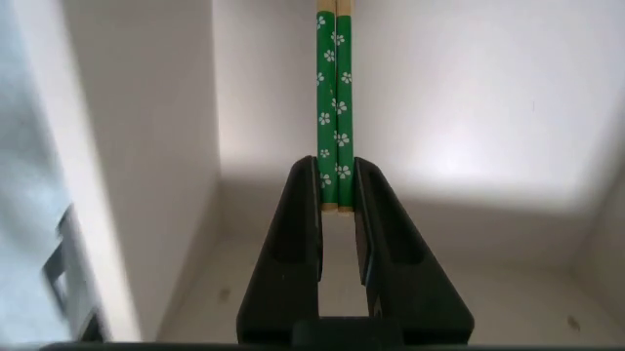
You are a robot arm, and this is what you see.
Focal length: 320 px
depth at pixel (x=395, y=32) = 22.7 centimetres
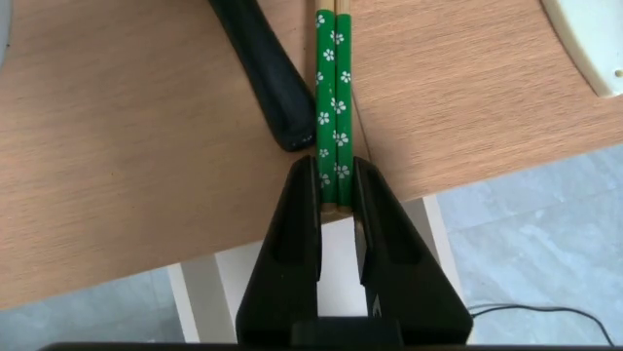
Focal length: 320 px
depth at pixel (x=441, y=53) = 14.5 centimetres
